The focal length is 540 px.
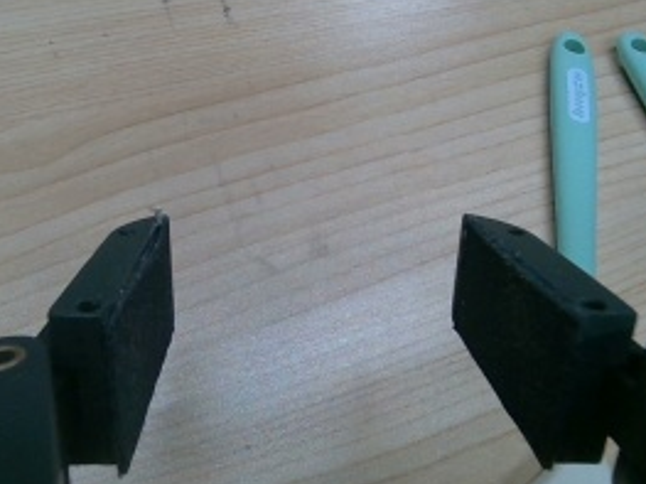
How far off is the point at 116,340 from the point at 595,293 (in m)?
0.065

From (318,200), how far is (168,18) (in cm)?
9.2

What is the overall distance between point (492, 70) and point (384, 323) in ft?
0.351

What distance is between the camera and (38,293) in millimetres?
138

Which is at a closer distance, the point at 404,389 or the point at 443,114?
the point at 404,389

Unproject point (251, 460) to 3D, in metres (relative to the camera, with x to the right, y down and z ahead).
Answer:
(-0.018, 0.053, 0.129)

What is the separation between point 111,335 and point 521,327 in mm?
60

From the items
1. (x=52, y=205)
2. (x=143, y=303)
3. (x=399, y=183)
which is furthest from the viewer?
(x=399, y=183)

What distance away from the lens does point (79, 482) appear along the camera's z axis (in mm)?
118

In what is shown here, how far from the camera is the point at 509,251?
0.295 ft

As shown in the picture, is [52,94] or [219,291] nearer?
[219,291]

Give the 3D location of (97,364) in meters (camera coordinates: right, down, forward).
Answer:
(-0.029, 0.016, 0.066)

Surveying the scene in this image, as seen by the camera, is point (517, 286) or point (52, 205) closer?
point (517, 286)

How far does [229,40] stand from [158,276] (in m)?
0.126

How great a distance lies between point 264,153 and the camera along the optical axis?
169 millimetres

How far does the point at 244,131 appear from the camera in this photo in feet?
0.562

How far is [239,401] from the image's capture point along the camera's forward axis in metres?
0.135

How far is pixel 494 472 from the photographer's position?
5.42 inches

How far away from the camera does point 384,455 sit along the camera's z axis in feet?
0.443

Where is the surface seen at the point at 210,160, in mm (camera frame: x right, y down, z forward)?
(-36, -26, 164)

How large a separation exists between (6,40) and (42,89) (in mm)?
28

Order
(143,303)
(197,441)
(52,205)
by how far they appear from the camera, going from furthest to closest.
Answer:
(52,205) → (197,441) → (143,303)

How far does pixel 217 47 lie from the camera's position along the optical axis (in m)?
0.186
